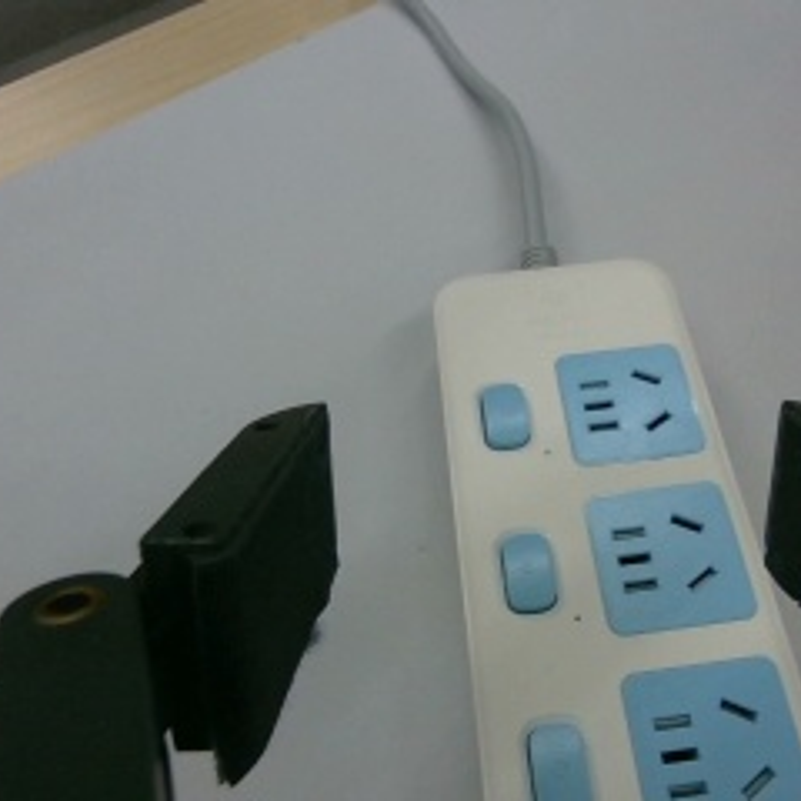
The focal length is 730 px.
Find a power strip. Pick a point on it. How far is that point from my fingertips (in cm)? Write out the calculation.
Where the fingertips would meet: pixel (563, 442), depth ≈ 11.2 cm
Power strip: pixel (635, 682), depth ≈ 15.5 cm
Ahead = object depth - fingertip depth = 15.5 - 11.2 = 4.3 cm
Right of the fingertips ≈ 2.0 cm
Down from the fingertips ≈ 5.4 cm
Distance = √(ahead² + right² + down²) = √(4.3² + 2.0² + 5.4²) = 7.2 cm
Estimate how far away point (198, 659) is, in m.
0.069
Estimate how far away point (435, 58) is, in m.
0.330
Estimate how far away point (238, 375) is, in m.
0.235
